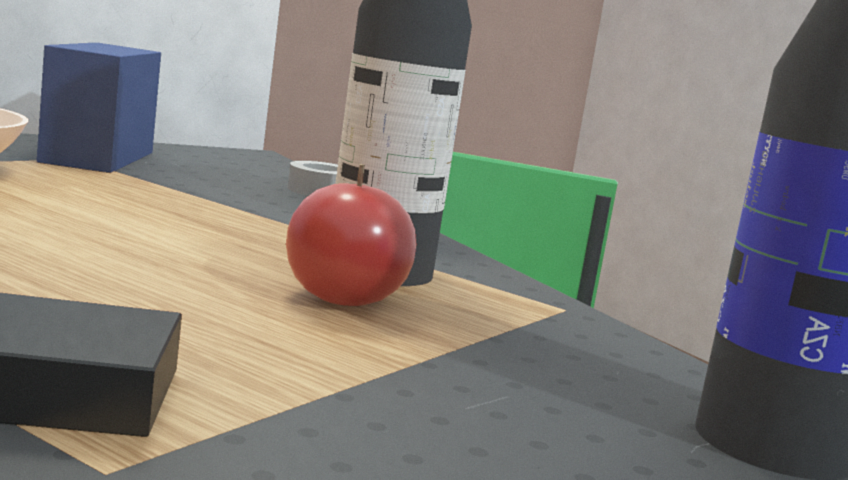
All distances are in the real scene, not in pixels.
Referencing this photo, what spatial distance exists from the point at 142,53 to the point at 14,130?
0.149 meters

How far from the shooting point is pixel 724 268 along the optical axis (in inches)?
143.64

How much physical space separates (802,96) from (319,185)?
44.6 centimetres

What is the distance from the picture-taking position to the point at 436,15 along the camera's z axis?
19.17 inches

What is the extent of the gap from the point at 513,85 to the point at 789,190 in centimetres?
375.1

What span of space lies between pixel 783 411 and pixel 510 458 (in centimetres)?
9.9

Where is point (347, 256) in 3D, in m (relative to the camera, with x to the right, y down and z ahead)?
(-0.034, 0.007, 0.438)

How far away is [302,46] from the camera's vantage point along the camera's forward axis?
3471mm

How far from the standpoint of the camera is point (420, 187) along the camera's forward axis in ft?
1.662

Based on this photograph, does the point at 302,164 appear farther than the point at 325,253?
Yes

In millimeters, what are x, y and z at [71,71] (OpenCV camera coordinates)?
(-246, -117, 683)

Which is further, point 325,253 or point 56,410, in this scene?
point 325,253

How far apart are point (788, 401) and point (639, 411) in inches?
2.47

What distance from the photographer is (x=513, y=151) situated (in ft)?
13.506

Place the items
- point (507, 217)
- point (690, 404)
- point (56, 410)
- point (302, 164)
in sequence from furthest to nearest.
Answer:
point (507, 217)
point (302, 164)
point (690, 404)
point (56, 410)

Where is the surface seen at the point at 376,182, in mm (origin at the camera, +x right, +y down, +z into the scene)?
(-24, -29, 503)

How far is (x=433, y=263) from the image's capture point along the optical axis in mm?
533

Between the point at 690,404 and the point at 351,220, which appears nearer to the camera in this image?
the point at 690,404

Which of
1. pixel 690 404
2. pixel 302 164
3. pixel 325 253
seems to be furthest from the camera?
pixel 302 164

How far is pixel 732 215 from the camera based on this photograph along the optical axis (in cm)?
361.9

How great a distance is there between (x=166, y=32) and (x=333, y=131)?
273.2cm

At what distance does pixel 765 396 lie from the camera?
345 millimetres

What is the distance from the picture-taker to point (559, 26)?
4079mm
